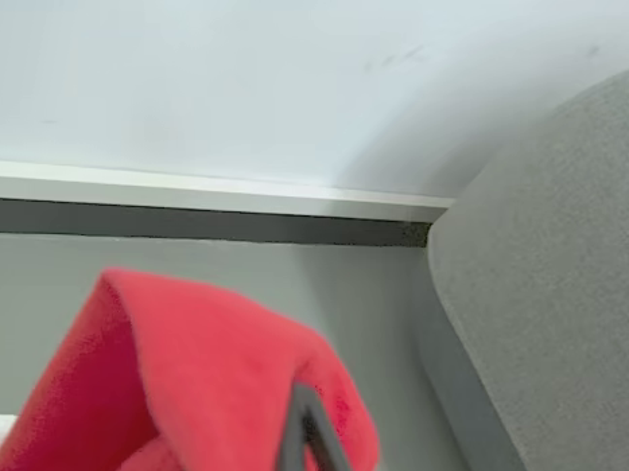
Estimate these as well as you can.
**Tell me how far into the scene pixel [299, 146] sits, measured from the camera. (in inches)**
22.8

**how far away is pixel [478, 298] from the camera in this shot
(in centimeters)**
51.5

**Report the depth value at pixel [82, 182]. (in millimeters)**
497

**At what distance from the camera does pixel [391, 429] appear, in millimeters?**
571

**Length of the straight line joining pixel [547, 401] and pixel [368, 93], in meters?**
0.277

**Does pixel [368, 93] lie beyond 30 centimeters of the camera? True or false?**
true

